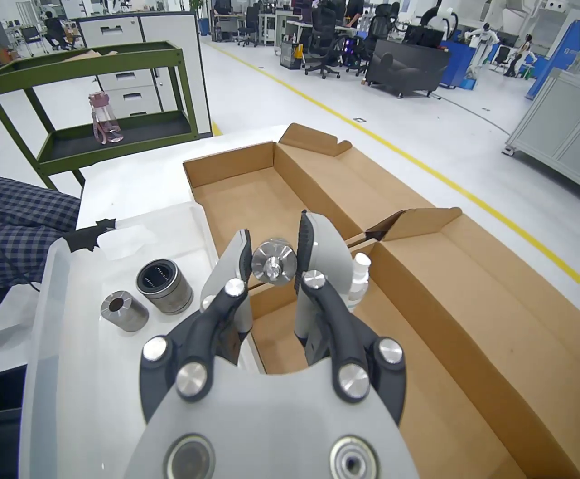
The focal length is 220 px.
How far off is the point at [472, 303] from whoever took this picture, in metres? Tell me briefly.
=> Roughly 0.28 m from the viewpoint.
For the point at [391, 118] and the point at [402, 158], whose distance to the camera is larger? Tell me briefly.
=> The point at [391, 118].
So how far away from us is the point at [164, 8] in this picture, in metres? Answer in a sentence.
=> I'd say 4.41 m.
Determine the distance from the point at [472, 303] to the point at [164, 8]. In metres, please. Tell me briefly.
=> Just about 7.17 m.
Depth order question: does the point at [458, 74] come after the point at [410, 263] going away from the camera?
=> yes
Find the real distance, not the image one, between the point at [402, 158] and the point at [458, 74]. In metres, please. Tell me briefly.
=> ~3.53 m
